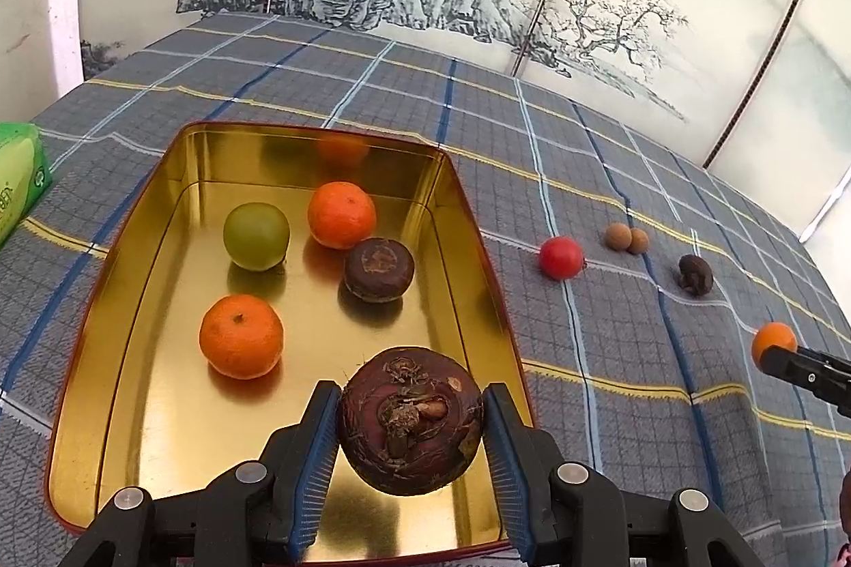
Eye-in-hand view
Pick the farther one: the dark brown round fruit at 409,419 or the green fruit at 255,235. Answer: The green fruit
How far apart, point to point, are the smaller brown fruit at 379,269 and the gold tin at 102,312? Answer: Approximately 6 inches
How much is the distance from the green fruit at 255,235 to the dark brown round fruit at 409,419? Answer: Approximately 6 inches
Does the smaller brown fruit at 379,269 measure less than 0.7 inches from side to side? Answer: No
